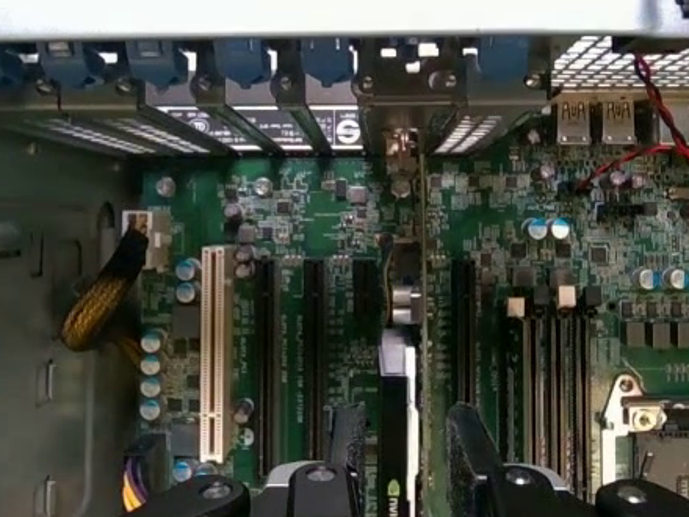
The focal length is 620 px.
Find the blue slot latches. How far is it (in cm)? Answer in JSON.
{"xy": [241, 63], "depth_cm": 14.3}
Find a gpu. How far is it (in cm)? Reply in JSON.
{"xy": [398, 439], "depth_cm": 18.4}
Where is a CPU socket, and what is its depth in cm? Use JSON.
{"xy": [688, 439], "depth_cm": 25.1}
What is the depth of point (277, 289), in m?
0.259
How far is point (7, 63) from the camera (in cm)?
14.6
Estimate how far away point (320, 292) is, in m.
0.253
